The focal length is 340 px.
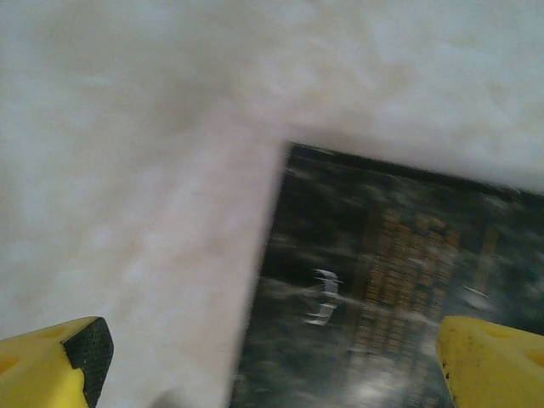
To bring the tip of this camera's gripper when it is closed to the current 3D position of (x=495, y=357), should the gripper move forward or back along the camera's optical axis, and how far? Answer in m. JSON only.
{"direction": "back", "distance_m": 0.023}

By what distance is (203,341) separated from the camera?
193mm

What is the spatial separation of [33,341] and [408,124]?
175 mm

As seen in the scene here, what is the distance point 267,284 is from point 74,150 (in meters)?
0.146

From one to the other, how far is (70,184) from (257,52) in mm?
139

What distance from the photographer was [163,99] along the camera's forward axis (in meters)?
0.195

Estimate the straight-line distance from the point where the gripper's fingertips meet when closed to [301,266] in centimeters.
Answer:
7.5

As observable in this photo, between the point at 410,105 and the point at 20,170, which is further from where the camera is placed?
the point at 20,170

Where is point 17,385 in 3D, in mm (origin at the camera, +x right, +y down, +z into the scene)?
(-48, 34, 63)

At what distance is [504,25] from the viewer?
0.165 meters

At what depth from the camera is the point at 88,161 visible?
204mm

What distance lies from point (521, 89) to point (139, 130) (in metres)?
0.205

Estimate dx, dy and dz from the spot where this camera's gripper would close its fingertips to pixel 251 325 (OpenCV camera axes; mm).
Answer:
(-11, 25, 78)

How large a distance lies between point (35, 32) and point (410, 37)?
22.6cm

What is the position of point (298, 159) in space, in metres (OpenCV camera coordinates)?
(0.013, -0.024, 0.170)

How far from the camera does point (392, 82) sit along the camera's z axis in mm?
174

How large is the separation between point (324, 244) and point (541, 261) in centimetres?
9.8

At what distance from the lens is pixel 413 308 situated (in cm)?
15.8

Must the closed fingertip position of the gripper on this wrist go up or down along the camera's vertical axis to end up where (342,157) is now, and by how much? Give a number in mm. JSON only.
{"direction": "up", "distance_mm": 60}

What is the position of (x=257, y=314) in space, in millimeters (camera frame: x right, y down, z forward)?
(-7, 55, 171)

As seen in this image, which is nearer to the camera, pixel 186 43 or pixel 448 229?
pixel 448 229

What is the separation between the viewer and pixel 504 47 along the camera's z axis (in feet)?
0.541

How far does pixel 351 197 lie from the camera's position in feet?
0.539

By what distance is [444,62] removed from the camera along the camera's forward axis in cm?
17.0
